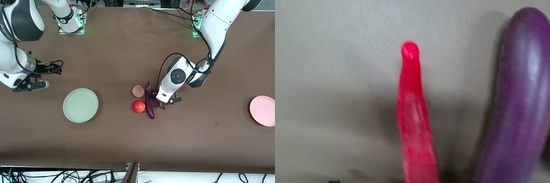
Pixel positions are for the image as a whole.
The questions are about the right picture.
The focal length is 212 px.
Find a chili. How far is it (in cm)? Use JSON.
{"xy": [418, 148], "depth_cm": 16.2}
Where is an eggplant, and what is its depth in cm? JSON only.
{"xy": [522, 114], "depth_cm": 12.9}
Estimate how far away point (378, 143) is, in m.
0.17
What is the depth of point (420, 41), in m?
0.15
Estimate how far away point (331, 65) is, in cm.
15.0
